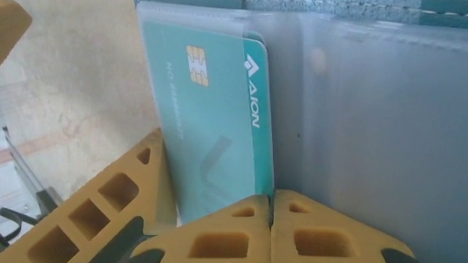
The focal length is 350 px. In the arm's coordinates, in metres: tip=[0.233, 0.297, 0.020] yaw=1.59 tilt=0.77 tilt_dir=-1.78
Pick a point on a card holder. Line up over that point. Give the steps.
Card holder: at (430, 140)
Spot straight below the gripper: (289, 198)
Gap right in the image ≈ 0.035 m
Gap up in the image ≈ 0.031 m
Image right, in the arm's axes = (cos(yaw), sin(yaw)) = (cos(1.59), sin(1.59)) = (-0.019, 1.000)
Image up, in the arm's axes = (-sin(yaw), cos(yaw)) = (-1.000, -0.019)
Move = gap right · image right + gap up · image up = 0.035 · (-0.019, 1.000) + 0.031 · (-1.000, -0.019) = (-0.032, 0.034) m
New position = tip + move = (0.233, 0.297) + (-0.032, 0.034) = (0.201, 0.331) m
Length of the move = √((-0.032)² + 0.034²) = 0.047 m
Lined up before the move (within 0.02 m)? 0.047 ≥ 0.02, so no
